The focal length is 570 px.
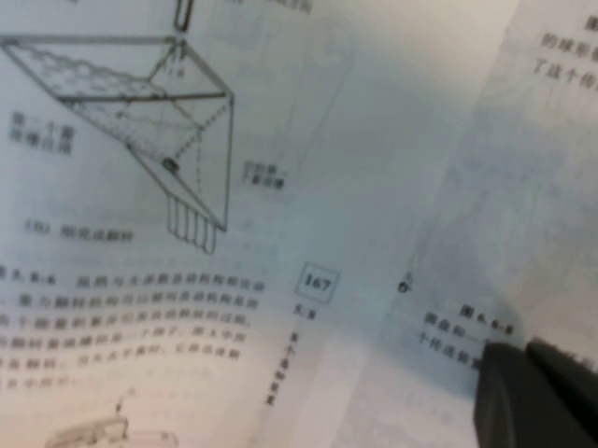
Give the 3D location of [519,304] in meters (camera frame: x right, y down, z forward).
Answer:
(0.046, 0.014, 0.118)

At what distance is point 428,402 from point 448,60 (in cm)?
7.2

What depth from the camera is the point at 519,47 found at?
0.114 m

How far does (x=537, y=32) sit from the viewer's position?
112 mm

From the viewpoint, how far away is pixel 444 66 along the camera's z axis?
0.389 ft

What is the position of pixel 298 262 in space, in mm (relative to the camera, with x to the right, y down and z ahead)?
(0, 6, 130)

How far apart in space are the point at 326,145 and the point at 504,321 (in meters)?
0.053

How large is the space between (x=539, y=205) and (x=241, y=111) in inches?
2.59

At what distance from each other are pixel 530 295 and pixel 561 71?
4.5 centimetres

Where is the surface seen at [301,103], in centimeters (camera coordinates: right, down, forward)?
(0.1, -2.9, 12.4)

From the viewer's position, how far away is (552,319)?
4.58 inches

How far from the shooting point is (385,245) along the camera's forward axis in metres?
0.126

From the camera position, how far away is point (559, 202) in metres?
0.115

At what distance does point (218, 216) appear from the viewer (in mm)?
132

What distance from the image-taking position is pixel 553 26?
0.111m

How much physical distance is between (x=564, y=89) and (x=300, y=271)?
0.066m

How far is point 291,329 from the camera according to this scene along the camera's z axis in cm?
13.3

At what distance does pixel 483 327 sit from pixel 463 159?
3.6 centimetres
